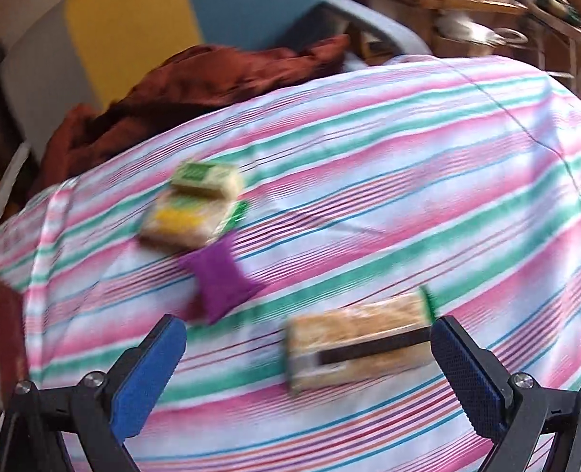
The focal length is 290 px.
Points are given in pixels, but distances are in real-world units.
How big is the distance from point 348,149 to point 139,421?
289 mm

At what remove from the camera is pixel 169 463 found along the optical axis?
16.2 centimetres

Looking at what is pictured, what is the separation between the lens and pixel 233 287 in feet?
0.709

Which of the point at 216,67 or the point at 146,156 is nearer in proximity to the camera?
the point at 146,156

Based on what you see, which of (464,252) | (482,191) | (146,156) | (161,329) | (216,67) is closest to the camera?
(161,329)

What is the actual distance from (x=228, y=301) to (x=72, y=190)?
0.372m

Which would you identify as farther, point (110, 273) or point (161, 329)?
point (110, 273)

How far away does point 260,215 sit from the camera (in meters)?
0.271

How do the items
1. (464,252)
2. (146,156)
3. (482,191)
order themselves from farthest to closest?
(146,156) > (482,191) > (464,252)

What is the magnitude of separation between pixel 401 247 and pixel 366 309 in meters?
0.067

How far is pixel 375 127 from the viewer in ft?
1.001

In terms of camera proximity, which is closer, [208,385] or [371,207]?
[208,385]

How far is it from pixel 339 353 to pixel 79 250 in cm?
32.2

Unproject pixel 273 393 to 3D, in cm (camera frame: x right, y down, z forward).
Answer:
(-1.3, 11.0, 18.6)

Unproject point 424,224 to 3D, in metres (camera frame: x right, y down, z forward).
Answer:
(0.113, -0.009, 0.232)

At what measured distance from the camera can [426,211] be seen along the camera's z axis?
23.7 cm

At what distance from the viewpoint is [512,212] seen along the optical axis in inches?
8.53

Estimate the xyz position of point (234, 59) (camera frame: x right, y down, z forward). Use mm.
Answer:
(-104, -314, 451)

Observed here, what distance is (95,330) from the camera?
0.235m

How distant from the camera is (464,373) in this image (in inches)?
3.05

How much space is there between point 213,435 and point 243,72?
52.8 centimetres

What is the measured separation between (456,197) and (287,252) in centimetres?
16.2

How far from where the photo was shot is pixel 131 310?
0.242 m
